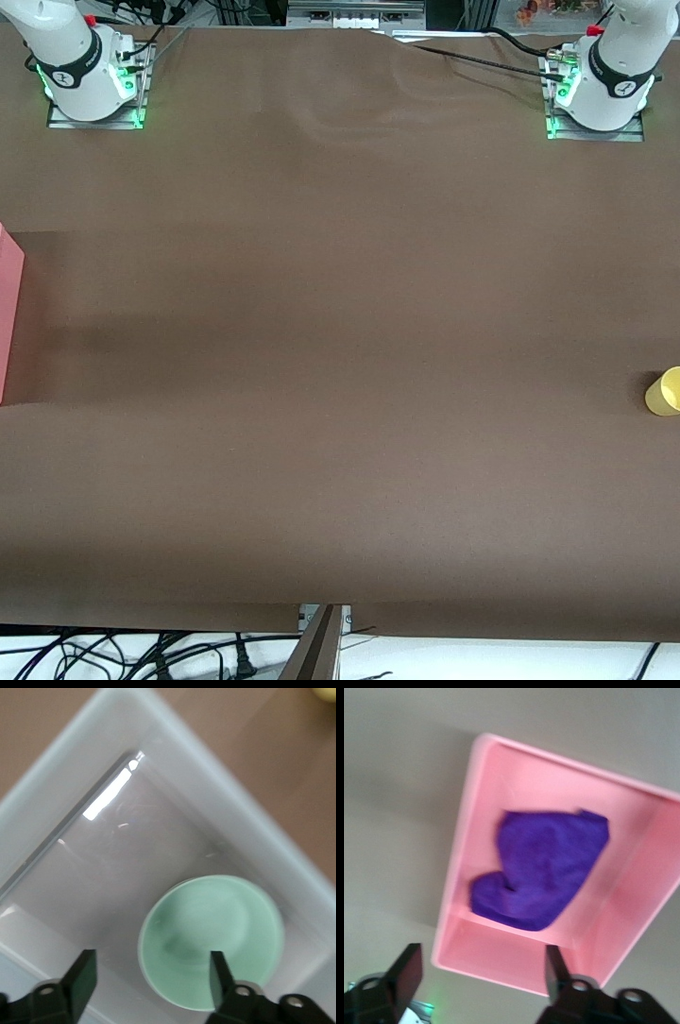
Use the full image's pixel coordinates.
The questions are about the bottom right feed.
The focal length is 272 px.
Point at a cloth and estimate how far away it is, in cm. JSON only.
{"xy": [541, 870], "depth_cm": 37.4}
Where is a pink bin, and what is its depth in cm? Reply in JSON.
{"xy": [467, 829], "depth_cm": 29.8}
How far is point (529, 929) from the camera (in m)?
0.454
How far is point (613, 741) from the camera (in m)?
0.323
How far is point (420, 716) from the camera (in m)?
0.330
